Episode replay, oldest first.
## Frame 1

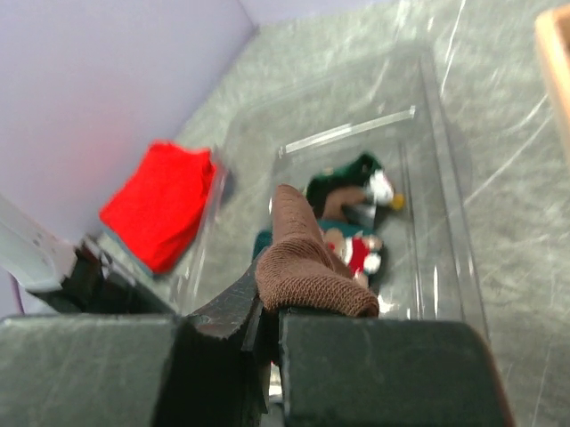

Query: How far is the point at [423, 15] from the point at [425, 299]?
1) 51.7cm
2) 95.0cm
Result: 1) 51.7cm
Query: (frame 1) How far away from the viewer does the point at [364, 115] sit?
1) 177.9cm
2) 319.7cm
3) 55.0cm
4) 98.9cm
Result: 3) 55.0cm
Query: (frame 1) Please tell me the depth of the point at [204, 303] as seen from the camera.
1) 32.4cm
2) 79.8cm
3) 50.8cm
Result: 3) 50.8cm
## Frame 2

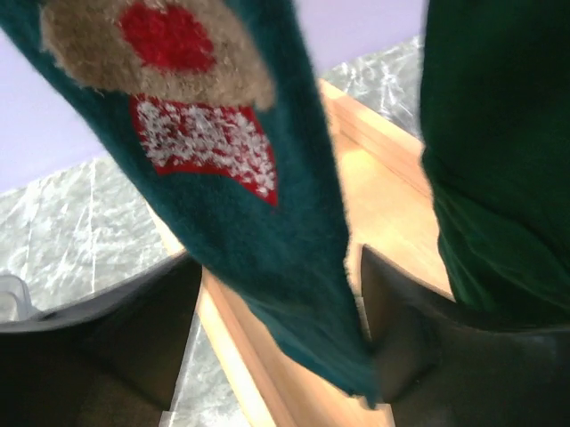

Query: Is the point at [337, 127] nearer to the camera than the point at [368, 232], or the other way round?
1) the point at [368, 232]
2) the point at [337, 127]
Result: 1) the point at [368, 232]
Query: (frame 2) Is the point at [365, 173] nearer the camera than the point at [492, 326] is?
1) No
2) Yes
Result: 1) No
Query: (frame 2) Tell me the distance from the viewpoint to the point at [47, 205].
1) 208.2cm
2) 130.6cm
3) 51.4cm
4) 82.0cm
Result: 3) 51.4cm
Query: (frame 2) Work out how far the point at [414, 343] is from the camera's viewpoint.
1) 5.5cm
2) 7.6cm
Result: 2) 7.6cm
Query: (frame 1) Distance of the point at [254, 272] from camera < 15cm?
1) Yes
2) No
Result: 1) Yes
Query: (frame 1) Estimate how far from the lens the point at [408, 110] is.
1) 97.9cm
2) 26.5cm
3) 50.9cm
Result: 3) 50.9cm
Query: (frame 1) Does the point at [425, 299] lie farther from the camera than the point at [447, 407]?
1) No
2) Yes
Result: 2) Yes
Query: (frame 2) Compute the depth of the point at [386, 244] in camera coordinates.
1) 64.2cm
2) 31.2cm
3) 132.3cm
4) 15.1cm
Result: 2) 31.2cm
